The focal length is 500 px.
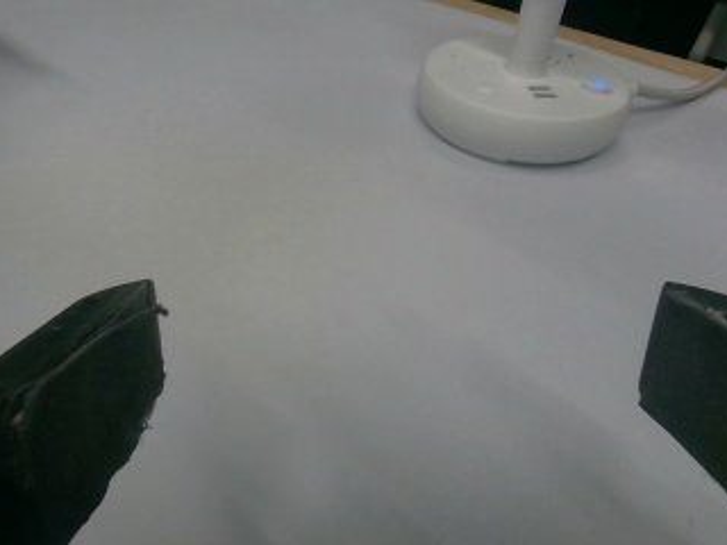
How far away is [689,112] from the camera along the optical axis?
32.3 centimetres

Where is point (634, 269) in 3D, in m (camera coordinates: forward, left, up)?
(0.212, -0.115, 0.001)

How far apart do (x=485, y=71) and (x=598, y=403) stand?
194 millimetres

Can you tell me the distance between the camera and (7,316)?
0.175 m

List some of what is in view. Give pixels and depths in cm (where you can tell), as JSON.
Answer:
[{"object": "white cable", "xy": [682, 91]}, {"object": "small blue light", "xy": [603, 82], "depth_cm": 27.3}]

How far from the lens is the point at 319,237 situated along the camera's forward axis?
0.215 metres

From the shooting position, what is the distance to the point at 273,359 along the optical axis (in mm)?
169

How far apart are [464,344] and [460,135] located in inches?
5.17

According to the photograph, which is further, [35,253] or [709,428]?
[35,253]

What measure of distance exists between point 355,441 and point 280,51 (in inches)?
12.09

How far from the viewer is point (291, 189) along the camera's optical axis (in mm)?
240

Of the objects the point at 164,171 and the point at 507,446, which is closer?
the point at 507,446

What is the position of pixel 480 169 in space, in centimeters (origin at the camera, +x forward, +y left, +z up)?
(26.2, -6.1, 5.4)

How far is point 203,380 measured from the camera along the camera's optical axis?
0.530ft

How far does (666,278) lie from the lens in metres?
0.209

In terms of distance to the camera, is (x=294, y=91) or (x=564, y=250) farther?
(x=294, y=91)

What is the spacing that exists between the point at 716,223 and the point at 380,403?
7.59 inches

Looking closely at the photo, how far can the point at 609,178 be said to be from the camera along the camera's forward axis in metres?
0.262
